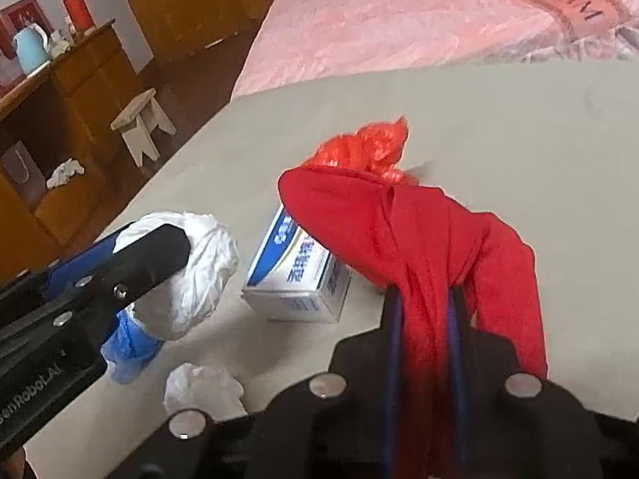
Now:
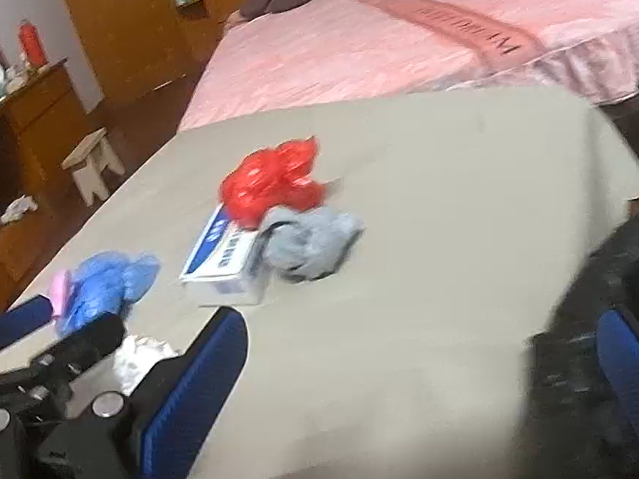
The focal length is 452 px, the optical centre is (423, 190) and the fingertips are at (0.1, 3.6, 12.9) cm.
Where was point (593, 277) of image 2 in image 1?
out of view
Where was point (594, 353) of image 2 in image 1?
out of view
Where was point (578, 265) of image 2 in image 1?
out of view
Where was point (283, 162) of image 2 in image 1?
[368, 151]
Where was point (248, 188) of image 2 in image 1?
[326, 182]
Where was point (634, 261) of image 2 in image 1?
out of view
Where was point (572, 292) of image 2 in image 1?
out of view
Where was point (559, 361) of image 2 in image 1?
out of view
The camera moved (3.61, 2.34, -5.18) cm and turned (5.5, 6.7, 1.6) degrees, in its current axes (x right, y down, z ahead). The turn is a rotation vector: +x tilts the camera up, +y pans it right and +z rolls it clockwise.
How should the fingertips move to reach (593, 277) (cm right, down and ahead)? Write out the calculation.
In image 1: out of view, so can't triangulate
Depth ≈ 21.0 cm
Right of the camera ≈ 8.4 cm
Down from the camera ≈ 4.3 cm
From the fingertips = (right, down, depth) - fingertips = (8.4, 4.3, 21.0) - (0.1, 3.6, 12.9) = (8.3, 0.7, 8.1) cm
Would closing now pinch that exact spot? no
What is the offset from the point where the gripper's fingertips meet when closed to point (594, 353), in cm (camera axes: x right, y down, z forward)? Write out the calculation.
In image 1: out of view, so can't triangulate
Depth ≈ 17.6 cm
Right of the camera ≈ 7.4 cm
Down from the camera ≈ 7.0 cm
From the fingertips = (right, down, depth) - fingertips = (7.4, 7.0, 17.6) - (0.1, 3.6, 12.9) = (7.3, 3.4, 4.7) cm
Would closing now pinch that exact spot? no
